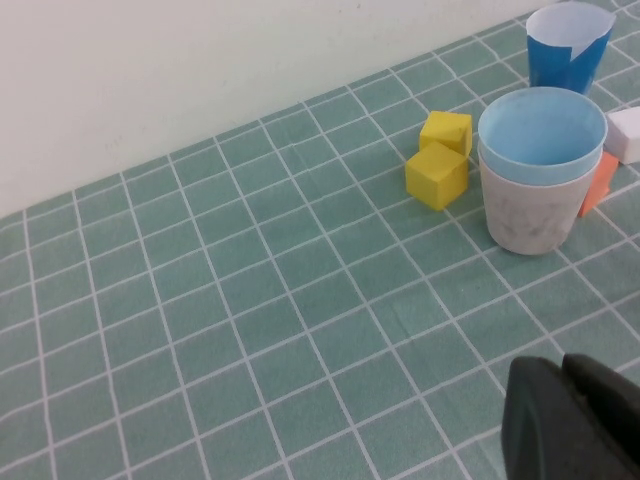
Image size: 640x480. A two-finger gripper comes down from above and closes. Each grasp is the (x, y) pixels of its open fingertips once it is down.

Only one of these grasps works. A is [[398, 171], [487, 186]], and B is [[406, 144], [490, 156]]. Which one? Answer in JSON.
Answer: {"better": "B", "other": "blocked"}

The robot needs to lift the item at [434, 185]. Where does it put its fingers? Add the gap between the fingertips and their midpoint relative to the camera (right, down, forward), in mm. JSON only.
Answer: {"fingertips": [[398, 176], [487, 155]], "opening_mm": 77, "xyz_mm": [104, -69, 520]}

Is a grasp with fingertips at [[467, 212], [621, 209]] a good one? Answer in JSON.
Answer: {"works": false, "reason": "slips"}

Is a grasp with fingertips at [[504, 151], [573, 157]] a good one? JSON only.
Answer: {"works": false, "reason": "misses"}

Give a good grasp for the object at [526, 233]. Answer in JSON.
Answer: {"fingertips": [[467, 154], [611, 162]]}

